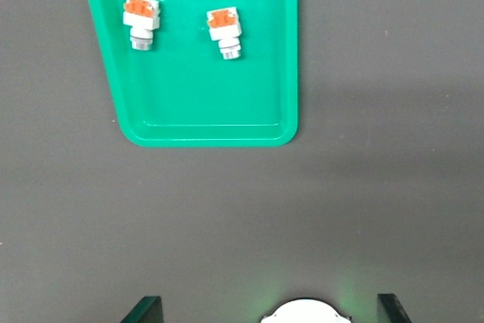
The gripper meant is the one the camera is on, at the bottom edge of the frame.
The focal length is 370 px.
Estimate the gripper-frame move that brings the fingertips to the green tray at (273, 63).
Left 2.1 centimeters; up 19.7 centimeters; forward 37.5 centimeters.
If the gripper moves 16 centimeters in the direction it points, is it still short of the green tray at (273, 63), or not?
Yes.
